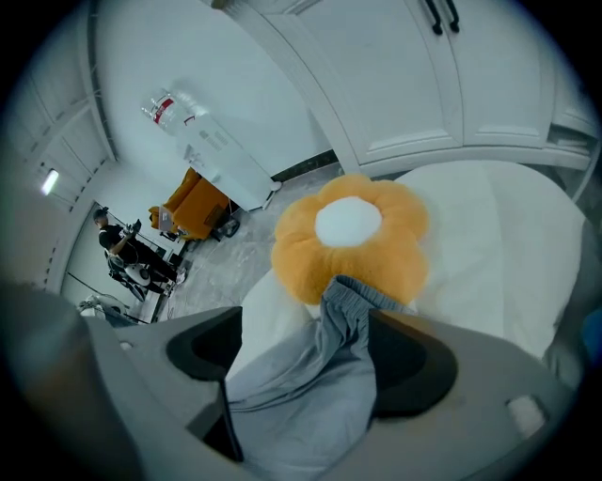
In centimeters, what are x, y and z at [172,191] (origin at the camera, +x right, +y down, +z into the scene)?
(-250.8, -101.7, 215.4)

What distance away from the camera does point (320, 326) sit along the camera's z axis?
210 mm

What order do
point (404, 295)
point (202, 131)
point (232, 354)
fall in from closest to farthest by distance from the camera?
point (232, 354) < point (404, 295) < point (202, 131)

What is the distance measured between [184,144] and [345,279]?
4.054 feet

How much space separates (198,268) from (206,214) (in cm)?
67.0

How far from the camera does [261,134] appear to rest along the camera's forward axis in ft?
2.698

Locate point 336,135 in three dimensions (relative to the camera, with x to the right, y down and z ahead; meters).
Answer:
(0.092, -0.275, 0.309)

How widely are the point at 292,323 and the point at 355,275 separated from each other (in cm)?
14.8

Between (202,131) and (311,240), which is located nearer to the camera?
(311,240)

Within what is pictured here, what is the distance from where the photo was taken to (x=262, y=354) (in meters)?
0.217

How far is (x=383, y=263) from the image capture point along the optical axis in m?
0.169

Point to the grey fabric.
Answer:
[302,395]

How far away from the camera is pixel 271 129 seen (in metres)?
0.769

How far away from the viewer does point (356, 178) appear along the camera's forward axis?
285mm

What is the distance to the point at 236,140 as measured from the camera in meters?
0.901

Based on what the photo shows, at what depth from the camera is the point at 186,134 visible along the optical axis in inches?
25.90

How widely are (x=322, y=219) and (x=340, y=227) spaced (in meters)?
0.042
